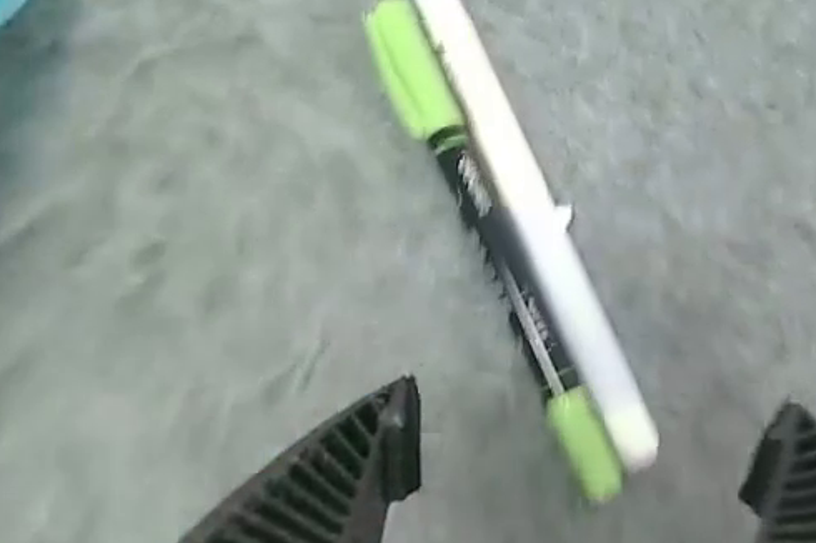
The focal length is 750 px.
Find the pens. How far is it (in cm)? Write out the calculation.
Position in the image: (495, 229)
Edges: (379, 6), (608, 497)
Apparent size = √((608 - 379)² + (497 - 6)²) = 542 px
True size ≈ 14.8 cm
Distance from the camera = focal length × true size / apparent size = 750 × 14.8 / 542 = 20.5 cm
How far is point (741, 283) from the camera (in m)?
0.229
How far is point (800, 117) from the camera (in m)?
0.259
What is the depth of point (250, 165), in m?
0.196
